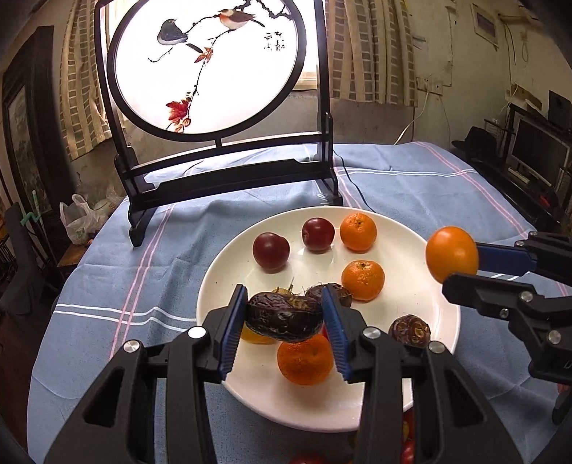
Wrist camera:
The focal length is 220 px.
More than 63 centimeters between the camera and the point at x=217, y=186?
No.
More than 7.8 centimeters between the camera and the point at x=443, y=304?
Yes.
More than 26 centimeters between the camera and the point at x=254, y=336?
No.
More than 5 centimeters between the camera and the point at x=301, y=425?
Yes.
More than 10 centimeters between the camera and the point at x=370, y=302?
Yes.
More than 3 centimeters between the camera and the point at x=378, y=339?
Yes.
